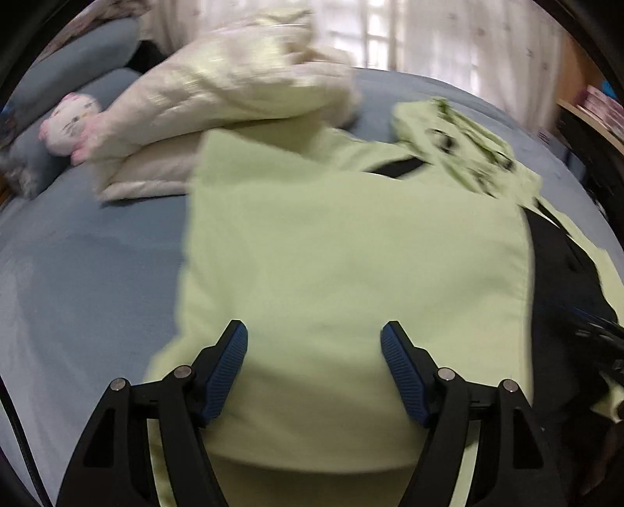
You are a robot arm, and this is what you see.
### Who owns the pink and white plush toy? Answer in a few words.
can't tell from the photo

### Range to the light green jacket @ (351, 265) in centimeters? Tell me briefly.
It's roughly 13.2 centimeters from the lens.

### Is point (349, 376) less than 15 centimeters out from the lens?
yep

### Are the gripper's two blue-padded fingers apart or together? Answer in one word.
apart

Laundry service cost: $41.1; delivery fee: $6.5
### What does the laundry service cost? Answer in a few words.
$41.1

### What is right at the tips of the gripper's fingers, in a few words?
light green fabric

